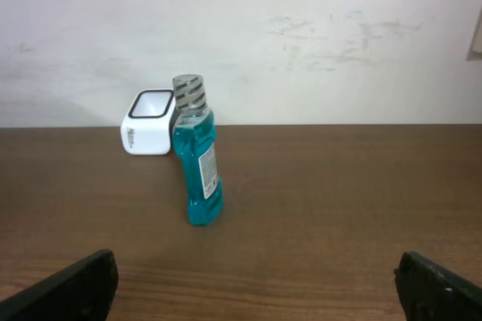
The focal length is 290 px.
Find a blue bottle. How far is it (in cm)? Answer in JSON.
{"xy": [193, 132], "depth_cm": 29.7}
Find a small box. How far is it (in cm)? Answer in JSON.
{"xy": [149, 119], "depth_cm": 51.3}
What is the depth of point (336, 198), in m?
0.40
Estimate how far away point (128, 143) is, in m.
0.52
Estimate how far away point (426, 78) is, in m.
0.56
